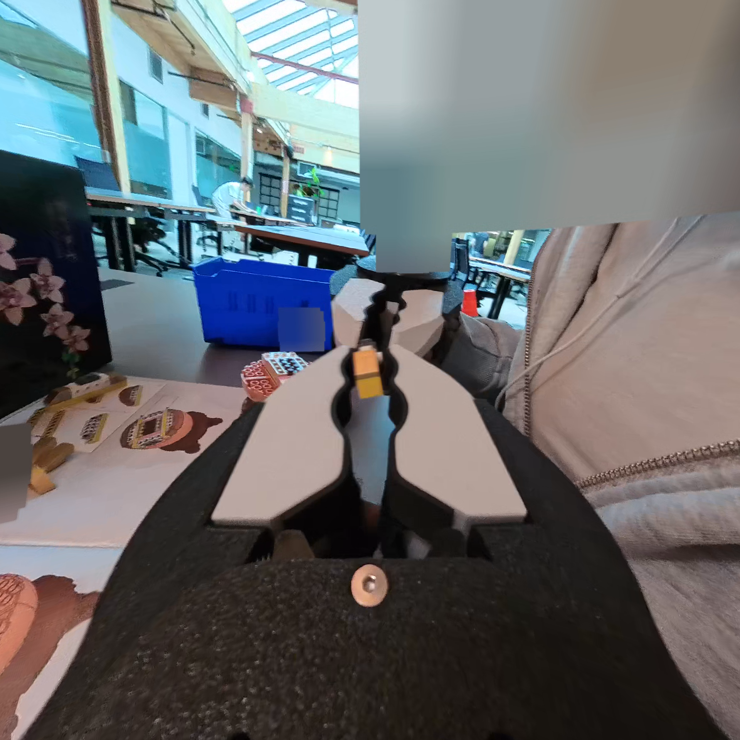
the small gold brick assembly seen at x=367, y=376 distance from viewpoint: 11.7 centimeters
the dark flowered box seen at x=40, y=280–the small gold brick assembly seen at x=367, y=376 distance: 31.3 centimeters
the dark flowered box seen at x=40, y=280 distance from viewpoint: 25.5 centimeters
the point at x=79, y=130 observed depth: 410.3 centimeters
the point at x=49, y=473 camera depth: 20.7 centimeters
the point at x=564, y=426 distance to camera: 19.2 centimeters
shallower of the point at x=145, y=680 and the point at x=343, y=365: The point at x=145, y=680
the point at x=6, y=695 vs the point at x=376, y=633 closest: The point at x=376, y=633
